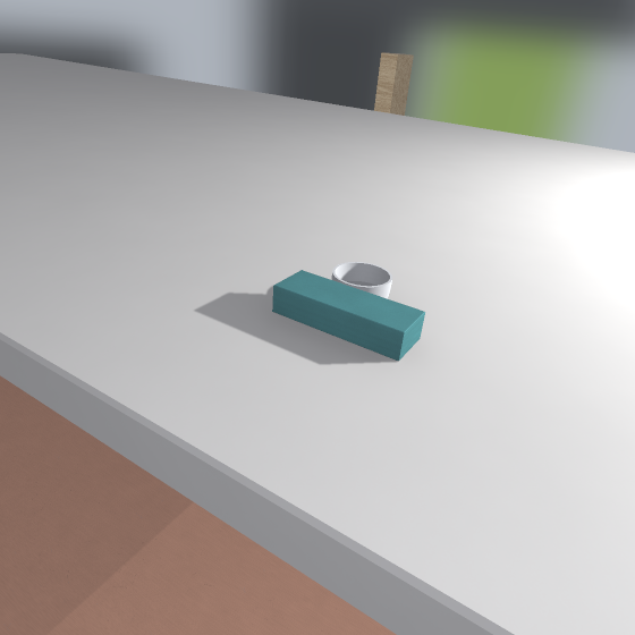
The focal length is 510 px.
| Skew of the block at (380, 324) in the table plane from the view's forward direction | 60° |
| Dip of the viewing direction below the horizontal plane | 29° |
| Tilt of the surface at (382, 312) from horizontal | 0° |
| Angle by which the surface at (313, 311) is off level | 90° |
